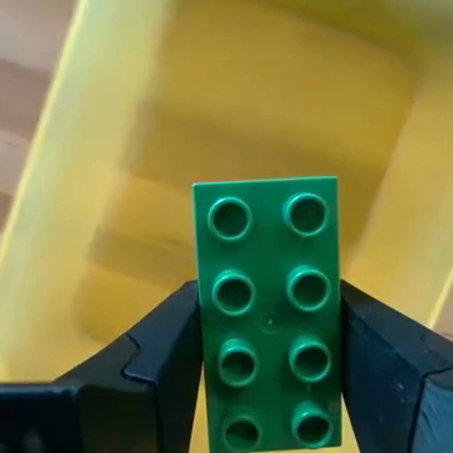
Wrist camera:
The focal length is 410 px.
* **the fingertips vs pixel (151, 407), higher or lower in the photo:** higher
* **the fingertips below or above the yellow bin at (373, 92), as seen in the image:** below
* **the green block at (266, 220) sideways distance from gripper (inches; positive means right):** -0.1
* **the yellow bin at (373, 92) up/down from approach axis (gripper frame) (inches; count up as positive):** +1.9
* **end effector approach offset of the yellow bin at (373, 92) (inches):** 3.5
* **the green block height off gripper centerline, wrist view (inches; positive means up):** +1.0
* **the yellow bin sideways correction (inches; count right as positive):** +2.0
